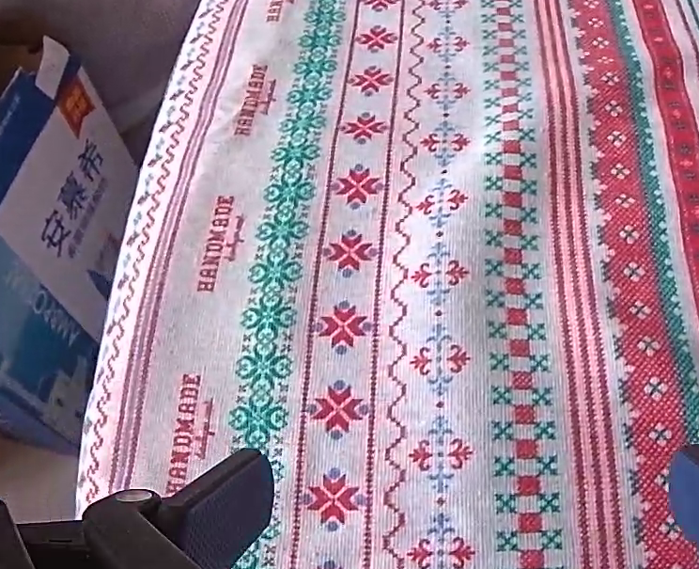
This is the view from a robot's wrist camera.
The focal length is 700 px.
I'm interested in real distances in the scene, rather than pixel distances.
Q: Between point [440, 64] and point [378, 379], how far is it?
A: roughly 0.143 m
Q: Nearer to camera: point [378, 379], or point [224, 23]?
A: Point [378, 379] is closer to the camera.
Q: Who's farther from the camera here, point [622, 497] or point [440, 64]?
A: Point [440, 64] is the farther one.
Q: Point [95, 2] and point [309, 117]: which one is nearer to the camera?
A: Pretty sure it's point [309, 117].
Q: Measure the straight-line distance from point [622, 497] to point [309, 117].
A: I'd say 0.185 m.
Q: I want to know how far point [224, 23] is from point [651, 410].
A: roughly 0.256 m
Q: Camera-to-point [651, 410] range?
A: Point [651, 410] sits about 0.197 m away.
